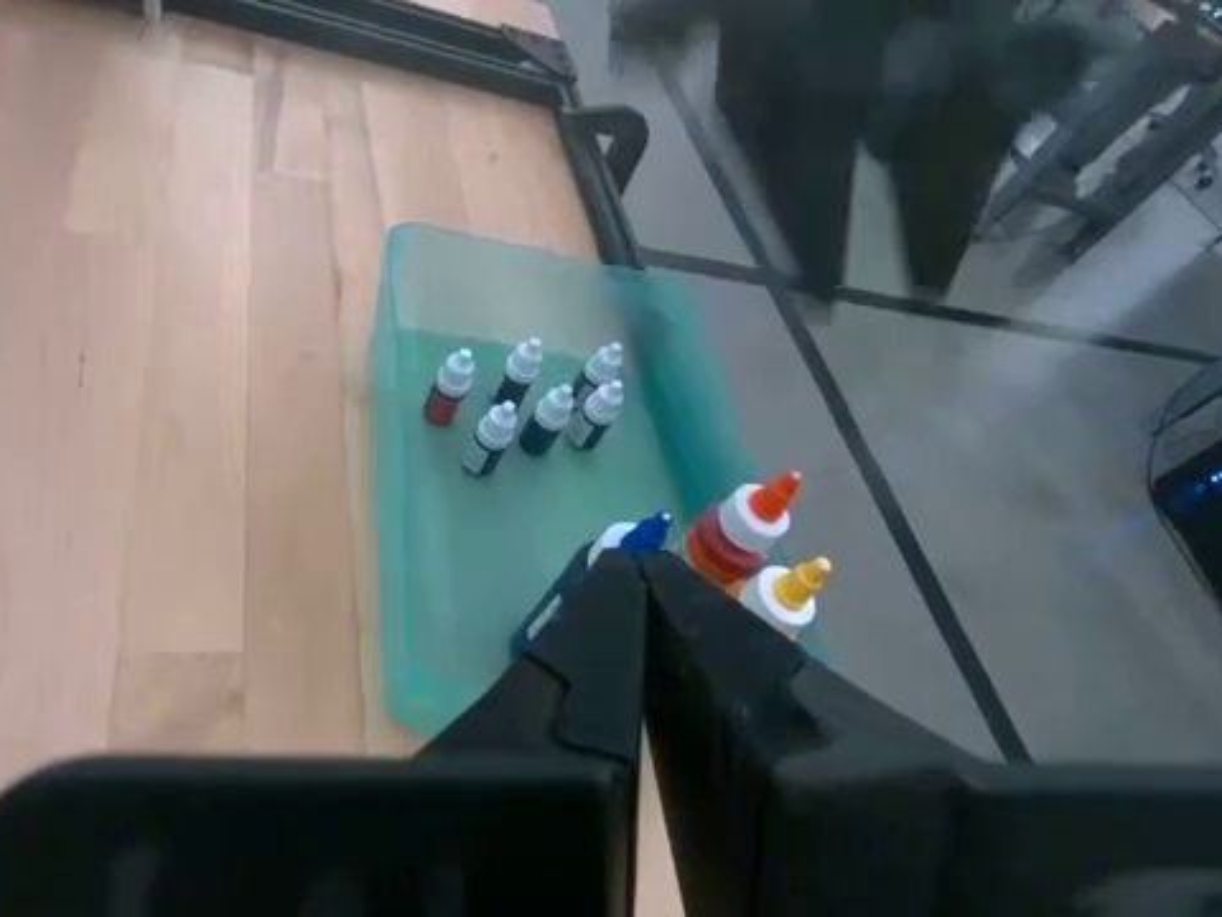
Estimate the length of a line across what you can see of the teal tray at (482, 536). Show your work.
Actual size ≈ 19.4 cm
Edge pixels: (374, 480), (754, 468)
Size in pixels = √((754 − 374)² + (480 − 468)²) = 380 px
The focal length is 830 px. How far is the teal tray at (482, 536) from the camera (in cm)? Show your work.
Distance from the camera = focal length × actual size ÷ size in pixels = 830 × 19.4 ÷ 380 = 42.4 cm
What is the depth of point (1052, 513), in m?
2.28
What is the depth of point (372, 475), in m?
0.41
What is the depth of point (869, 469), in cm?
209.1
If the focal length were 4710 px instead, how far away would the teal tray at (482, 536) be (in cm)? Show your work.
Distance from the camera = focal length × actual size ÷ size in pixels = 4710 × 19.4 ÷ 380 = 240.5 cm
